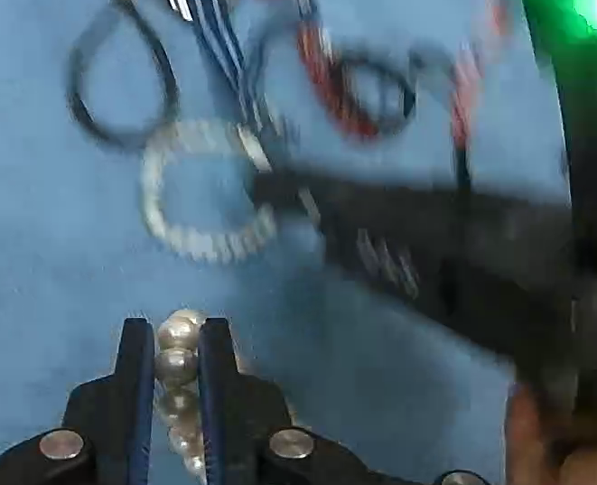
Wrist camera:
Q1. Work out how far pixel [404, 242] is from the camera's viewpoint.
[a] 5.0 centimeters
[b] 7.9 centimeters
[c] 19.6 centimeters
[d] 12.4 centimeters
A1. d

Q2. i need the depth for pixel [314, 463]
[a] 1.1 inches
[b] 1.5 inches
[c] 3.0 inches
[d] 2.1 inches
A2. c

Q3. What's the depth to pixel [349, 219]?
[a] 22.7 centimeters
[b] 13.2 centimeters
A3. b

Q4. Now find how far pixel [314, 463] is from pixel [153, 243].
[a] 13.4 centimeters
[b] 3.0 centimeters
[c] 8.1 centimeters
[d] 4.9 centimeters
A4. a

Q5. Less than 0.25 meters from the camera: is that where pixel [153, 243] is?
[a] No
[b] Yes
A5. b

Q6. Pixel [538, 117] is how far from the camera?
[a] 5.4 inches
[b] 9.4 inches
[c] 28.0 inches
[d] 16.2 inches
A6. d

